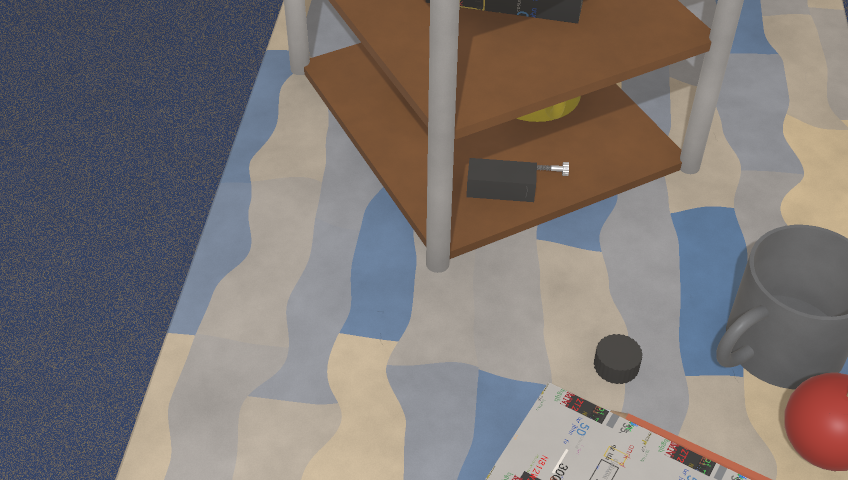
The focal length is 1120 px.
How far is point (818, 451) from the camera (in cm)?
75.2
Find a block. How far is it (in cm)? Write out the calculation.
Pixel: (501, 180)
Opposite edges: (468, 177), (535, 182)
Span in pixels = √((535 − 468)² + (182 − 177)²) = 67 px
Physical span ≈ 5.6 cm
Distance from the camera = focal length × physical span / span in pixels = 1120 × 5.6 / 67 = 93.6 cm
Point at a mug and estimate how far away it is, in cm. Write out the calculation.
Pixel: (783, 331)
Opposite edges: (771, 384), (825, 229)
Span in pixels = √((825 − 771)² + (384 − 229)²) = 164 px
Physical span ≈ 12.1 cm
Distance from the camera = focal length × physical span / span in pixels = 1120 × 12.1 / 164 = 82.6 cm
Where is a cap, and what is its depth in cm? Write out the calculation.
Pixel: (617, 358)
Opposite edges: (613, 382), (622, 335)
Span in pixels = √((622 − 613)² + (382 − 335)²) = 48 px
Physical span ≈ 3.7 cm
Distance from the camera = focal length × physical span / span in pixels = 1120 × 3.7 / 48 = 86.3 cm
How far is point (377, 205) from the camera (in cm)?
95.5
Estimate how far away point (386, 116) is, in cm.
102.0
